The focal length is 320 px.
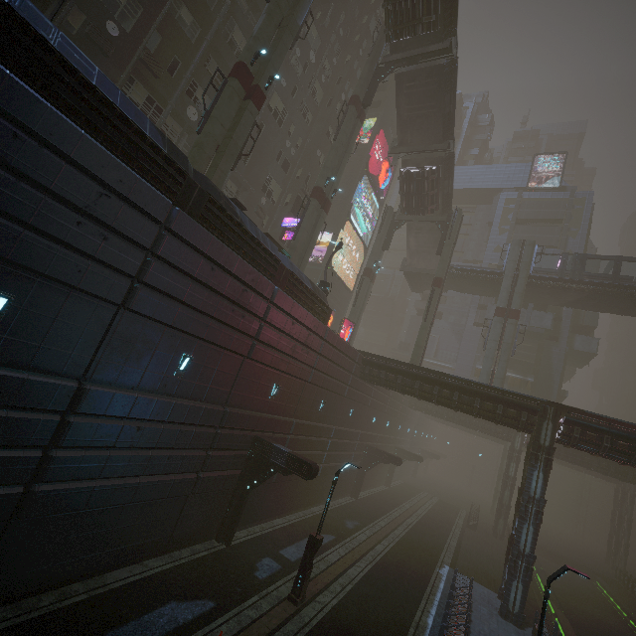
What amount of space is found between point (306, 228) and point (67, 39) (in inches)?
644

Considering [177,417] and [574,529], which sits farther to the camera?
[574,529]

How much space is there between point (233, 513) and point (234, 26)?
104 ft

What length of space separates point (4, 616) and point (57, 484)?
3.14m

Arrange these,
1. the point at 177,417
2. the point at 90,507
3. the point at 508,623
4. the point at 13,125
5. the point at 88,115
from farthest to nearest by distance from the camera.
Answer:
the point at 508,623
the point at 177,417
the point at 90,507
the point at 88,115
the point at 13,125

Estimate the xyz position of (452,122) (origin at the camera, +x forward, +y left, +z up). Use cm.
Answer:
(2767, -1172, 1699)

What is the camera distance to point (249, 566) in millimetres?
13805

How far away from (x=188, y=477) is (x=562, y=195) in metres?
60.2

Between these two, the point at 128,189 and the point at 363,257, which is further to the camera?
the point at 363,257

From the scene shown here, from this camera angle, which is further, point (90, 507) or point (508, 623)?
point (508, 623)

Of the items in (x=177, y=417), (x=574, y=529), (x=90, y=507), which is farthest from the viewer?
(x=574, y=529)

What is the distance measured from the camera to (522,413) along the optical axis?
65.2ft

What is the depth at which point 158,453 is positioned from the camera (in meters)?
11.4

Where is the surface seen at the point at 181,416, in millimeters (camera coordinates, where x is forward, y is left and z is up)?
(11930, 5126, -3709)

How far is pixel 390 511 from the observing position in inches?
1170

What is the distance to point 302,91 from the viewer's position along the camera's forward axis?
3033 cm

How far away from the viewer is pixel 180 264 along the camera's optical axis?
35.1 ft

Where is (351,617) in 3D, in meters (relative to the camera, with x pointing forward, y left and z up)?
(12.95, -1.36, -12.20)

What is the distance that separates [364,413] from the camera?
29391 millimetres

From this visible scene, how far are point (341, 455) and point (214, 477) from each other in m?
14.3

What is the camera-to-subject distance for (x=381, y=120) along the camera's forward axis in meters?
42.8

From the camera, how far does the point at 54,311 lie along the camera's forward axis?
26.9 ft

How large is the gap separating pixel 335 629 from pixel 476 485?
226ft
